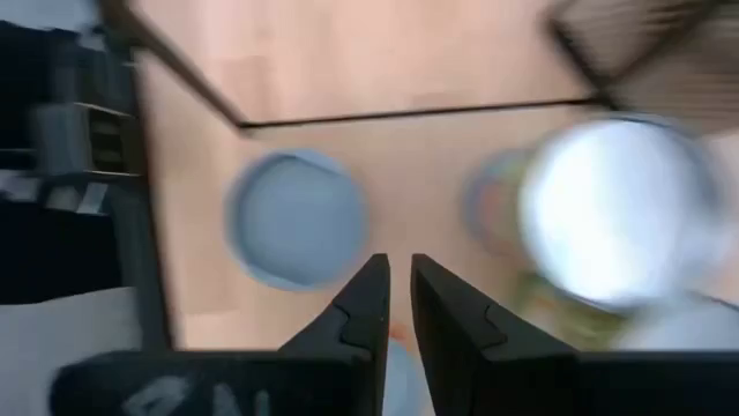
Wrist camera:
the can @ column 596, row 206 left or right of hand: Right.
